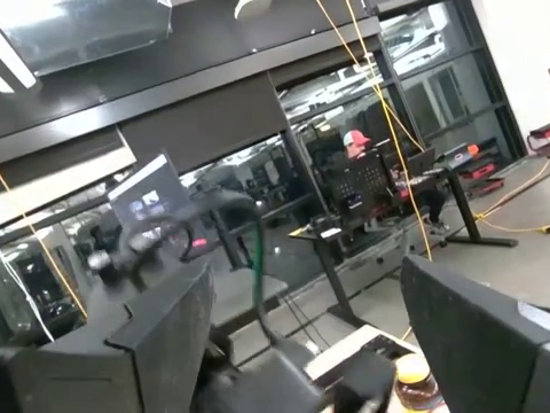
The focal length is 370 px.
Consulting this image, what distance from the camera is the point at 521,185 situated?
408.5 centimetres

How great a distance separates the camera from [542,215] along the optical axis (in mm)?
3256

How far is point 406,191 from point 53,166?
9.911ft

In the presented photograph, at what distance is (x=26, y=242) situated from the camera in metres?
3.31

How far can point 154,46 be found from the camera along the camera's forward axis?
3455 millimetres

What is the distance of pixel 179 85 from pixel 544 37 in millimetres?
4133

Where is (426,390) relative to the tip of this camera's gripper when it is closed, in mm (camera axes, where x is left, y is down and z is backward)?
(-203, 242, -410)

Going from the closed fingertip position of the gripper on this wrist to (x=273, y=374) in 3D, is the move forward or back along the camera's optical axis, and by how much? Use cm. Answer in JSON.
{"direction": "forward", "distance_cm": 14.7}

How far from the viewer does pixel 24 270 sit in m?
3.30

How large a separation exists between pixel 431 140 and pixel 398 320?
2.64m

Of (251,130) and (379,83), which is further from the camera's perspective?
(379,83)

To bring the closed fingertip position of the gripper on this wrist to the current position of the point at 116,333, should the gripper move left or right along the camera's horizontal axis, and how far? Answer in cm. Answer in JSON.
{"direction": "left", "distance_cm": 3.8}

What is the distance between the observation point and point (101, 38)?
3050mm

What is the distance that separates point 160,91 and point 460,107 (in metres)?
3.60

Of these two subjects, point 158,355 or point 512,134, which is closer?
point 158,355

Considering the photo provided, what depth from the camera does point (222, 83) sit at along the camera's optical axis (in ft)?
11.90

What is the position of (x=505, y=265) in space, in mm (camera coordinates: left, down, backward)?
(-1738, 445, -2760)

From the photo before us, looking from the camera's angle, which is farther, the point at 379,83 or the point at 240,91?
the point at 379,83

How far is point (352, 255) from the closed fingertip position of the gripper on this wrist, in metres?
3.90

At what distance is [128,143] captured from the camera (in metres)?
3.43

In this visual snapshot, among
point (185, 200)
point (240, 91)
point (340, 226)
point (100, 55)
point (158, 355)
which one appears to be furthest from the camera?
point (240, 91)

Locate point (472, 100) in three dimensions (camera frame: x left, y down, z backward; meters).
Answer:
(-2.521, -1.351, -4.682)

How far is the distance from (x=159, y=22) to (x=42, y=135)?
141.8 cm

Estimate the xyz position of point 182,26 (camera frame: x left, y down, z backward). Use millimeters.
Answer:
(877, -1706, -3518)

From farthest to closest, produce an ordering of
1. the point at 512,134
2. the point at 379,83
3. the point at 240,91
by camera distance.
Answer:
the point at 512,134, the point at 379,83, the point at 240,91

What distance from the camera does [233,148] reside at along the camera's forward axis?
3.69 metres

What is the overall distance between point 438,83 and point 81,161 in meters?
4.11
